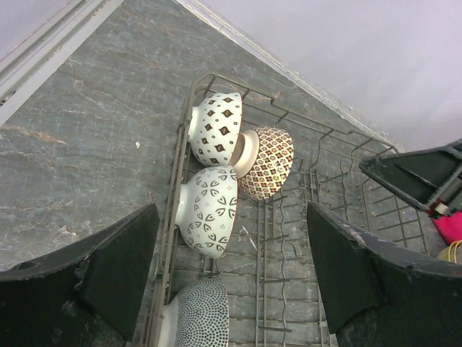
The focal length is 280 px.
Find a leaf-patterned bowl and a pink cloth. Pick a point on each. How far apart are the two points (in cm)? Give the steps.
Leaf-patterned bowl: pixel (206, 213), depth ≈ 30.1 cm
Pink cloth: pixel (448, 225), depth ≈ 68.3 cm
Offset in the image plane ≈ 56.1 cm
Depth offset = 68.3 − 30.1 = 38.2 cm
Distance = √(offset in the image plane² + depth offset²) = √(56.1² + 38.2²) = 67.9 cm
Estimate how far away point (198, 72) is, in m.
0.520
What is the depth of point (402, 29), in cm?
49.4
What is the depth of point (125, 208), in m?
0.373
